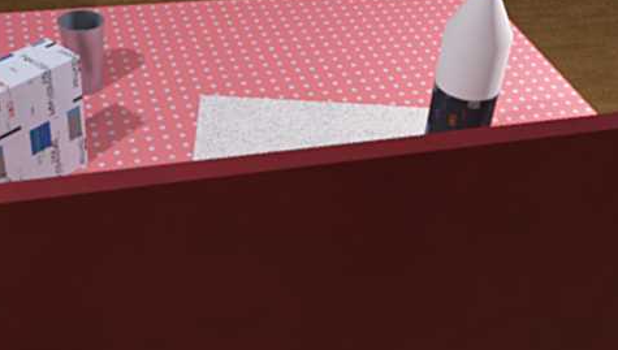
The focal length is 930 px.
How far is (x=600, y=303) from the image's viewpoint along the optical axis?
2.688ft

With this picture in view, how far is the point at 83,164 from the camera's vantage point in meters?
1.280

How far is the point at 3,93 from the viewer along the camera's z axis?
1107 millimetres

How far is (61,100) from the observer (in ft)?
3.909

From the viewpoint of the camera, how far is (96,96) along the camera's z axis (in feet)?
4.646

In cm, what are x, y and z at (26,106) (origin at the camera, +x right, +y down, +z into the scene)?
(-34.5, -8.4, 114.6)

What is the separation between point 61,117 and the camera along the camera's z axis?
1205mm

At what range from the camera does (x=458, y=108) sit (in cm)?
121.6

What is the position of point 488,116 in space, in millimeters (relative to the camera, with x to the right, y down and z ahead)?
(240, -78, 1235)

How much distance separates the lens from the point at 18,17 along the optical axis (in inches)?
62.36

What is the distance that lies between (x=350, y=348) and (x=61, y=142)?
24.48 inches

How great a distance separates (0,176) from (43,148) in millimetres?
68
